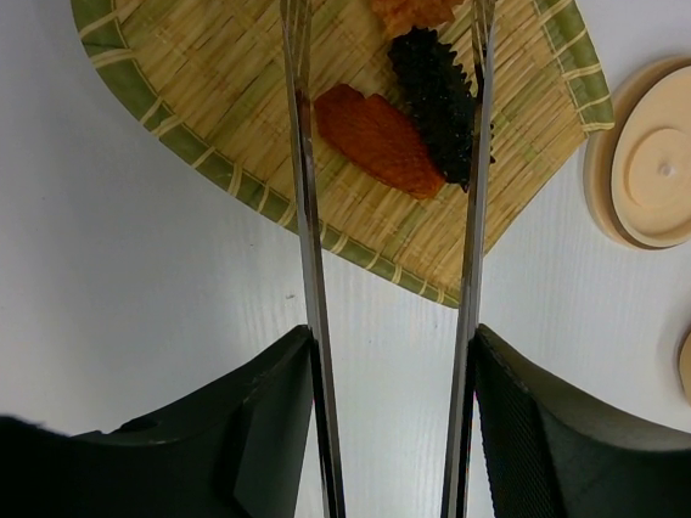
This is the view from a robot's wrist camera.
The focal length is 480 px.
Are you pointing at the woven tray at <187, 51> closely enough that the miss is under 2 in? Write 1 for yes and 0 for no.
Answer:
0
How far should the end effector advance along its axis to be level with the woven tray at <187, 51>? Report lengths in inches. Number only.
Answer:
3.9
